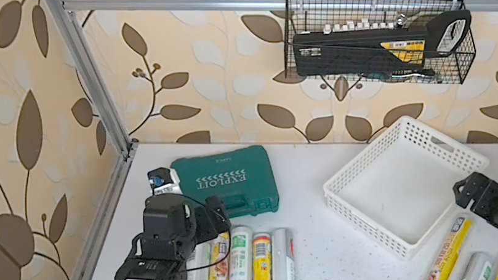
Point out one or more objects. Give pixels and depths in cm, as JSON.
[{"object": "black yellow tool in basket", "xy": [407, 44], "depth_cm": 82.3}, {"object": "horizontal aluminium frame bar", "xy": [68, 0], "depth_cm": 92.9}]
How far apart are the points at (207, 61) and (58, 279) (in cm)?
58.6
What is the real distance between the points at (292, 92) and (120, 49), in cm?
40.8
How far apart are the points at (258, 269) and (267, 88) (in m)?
0.451
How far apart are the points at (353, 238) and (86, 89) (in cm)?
72.8
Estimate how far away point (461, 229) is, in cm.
101.9
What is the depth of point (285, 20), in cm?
96.0
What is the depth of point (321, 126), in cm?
120.8
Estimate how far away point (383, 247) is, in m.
1.013
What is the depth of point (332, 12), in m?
0.939
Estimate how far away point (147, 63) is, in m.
1.068
